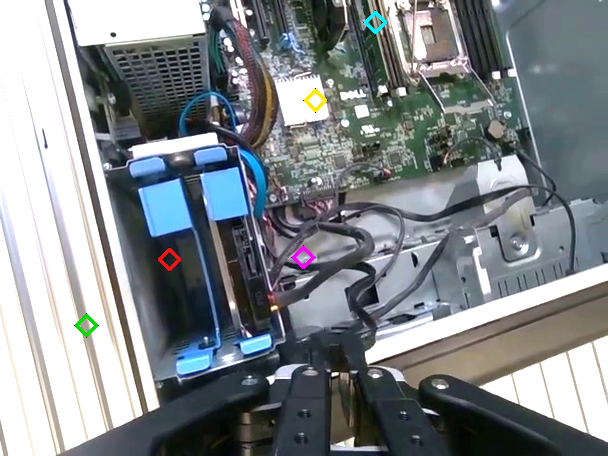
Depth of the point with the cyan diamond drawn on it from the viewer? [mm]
About 369 mm
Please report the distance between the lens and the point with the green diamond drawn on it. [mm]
About 326 mm
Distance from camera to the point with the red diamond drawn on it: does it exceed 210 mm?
Yes
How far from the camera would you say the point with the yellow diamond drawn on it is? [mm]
About 352 mm
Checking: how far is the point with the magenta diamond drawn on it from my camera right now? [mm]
About 356 mm
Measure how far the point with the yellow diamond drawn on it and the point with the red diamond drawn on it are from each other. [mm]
About 198 mm
